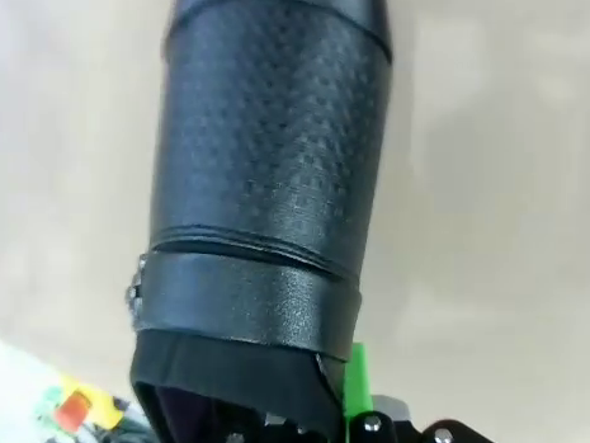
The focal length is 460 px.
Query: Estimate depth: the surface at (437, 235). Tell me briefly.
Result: Approximately 216 mm.
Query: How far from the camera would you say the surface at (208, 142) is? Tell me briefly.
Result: 115 mm.
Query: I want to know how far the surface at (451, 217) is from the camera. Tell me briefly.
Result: 210 mm, roughly.
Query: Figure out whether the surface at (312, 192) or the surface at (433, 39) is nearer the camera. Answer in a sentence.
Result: The surface at (312, 192) is the nearer one.
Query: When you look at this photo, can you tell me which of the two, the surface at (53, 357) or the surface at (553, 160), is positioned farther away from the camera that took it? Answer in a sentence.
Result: That would be the surface at (53, 357).
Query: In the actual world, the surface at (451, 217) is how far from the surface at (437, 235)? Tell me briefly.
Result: approx 12 mm
